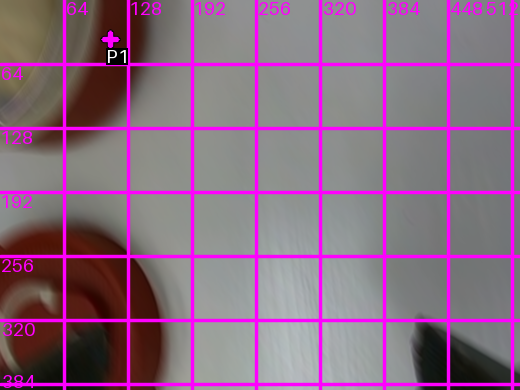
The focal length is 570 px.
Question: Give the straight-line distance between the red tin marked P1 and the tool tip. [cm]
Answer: around 16.0 cm

